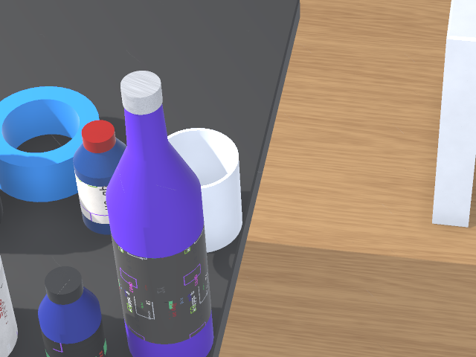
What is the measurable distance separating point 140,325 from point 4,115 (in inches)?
12.37

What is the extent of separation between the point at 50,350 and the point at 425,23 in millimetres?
1862

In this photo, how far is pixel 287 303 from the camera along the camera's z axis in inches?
96.28

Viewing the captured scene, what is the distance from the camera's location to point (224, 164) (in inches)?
53.97

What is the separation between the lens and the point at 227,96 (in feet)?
4.96

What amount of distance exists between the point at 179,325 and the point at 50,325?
10.9 cm

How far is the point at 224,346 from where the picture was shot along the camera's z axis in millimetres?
2388

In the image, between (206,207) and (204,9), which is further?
(204,9)

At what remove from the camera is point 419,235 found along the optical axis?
254.1cm

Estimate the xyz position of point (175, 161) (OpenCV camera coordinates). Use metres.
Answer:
(-0.048, -0.013, 1.127)

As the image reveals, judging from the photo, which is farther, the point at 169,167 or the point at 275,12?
the point at 275,12

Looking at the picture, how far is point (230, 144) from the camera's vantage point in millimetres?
1341

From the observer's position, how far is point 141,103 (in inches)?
42.18

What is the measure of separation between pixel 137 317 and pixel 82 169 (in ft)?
0.57

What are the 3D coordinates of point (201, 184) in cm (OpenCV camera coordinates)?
(-3.5, 0.6, 140.4)

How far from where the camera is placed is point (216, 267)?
1.35 metres
